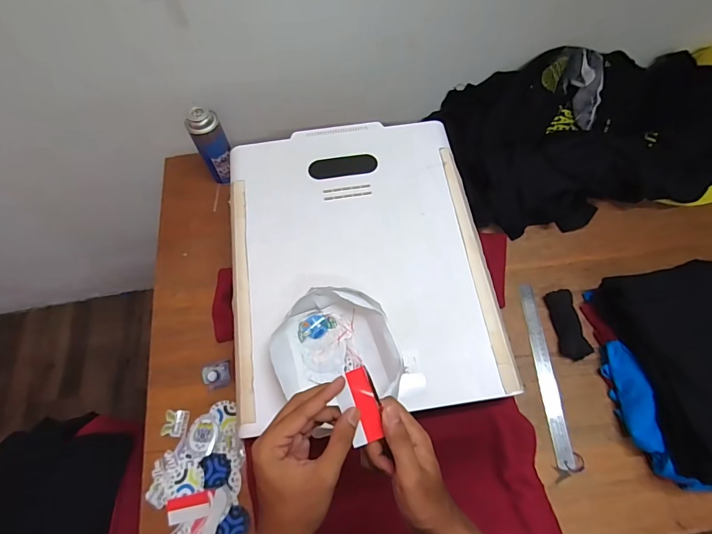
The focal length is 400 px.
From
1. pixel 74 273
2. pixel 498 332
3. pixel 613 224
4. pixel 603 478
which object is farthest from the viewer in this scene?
pixel 74 273

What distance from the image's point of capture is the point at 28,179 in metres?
1.379

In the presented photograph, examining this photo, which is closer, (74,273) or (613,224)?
(613,224)

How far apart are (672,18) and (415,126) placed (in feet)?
2.183

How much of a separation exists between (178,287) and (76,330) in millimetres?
1130

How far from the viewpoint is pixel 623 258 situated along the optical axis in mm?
814

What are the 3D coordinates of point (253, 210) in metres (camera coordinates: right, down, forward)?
(-0.174, -0.096, 0.677)

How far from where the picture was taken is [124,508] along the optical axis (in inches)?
32.51

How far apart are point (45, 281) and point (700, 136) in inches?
83.61

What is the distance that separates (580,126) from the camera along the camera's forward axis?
83.8cm

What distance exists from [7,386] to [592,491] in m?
1.877

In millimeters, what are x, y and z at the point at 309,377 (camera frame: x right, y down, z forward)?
(-65, 155, 562)

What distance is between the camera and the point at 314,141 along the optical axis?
0.738 metres

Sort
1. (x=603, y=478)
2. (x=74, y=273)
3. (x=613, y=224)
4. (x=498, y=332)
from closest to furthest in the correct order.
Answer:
(x=498, y=332) → (x=603, y=478) → (x=613, y=224) → (x=74, y=273)

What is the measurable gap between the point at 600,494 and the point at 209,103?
1.002 metres

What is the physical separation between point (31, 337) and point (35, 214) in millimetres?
494

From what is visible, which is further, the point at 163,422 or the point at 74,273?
the point at 74,273

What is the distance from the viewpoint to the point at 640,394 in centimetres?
65.5

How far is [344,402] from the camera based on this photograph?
0.385 m

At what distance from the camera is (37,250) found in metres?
1.535

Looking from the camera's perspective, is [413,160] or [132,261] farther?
[132,261]

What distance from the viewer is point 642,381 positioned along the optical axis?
0.660m

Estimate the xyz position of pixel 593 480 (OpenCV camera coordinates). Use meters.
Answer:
(0.389, 0.349, 0.653)
